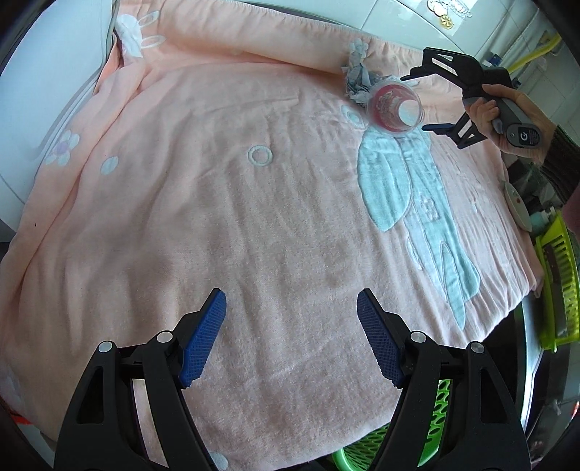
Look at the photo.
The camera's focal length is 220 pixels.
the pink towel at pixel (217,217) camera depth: 0.163 meters
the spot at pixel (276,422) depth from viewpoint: 0.106 meters
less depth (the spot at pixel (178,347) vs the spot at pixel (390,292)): the spot at pixel (178,347)
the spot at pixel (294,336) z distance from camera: 0.142 meters
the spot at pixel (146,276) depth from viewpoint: 0.126 meters
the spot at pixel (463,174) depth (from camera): 0.355 meters
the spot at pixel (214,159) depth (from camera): 0.185 meters
